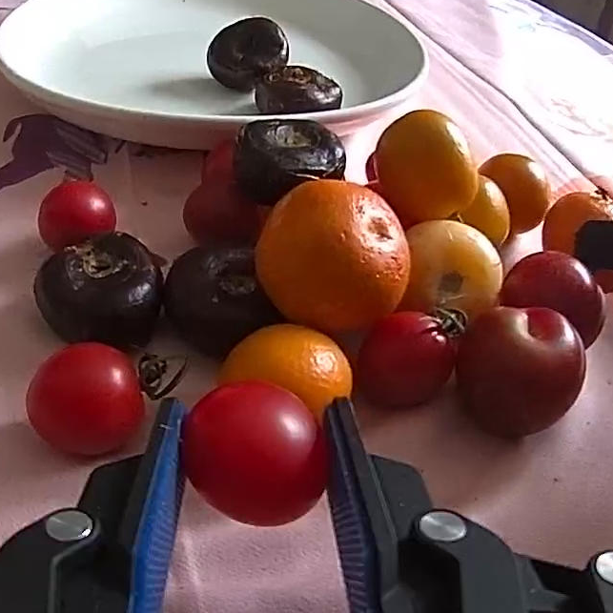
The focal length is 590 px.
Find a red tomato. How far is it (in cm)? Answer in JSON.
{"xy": [253, 446], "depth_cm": 10.7}
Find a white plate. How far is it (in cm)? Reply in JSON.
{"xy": [110, 51], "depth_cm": 35.4}
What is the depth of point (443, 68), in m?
0.39
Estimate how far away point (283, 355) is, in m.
0.15
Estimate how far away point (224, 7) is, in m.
0.42
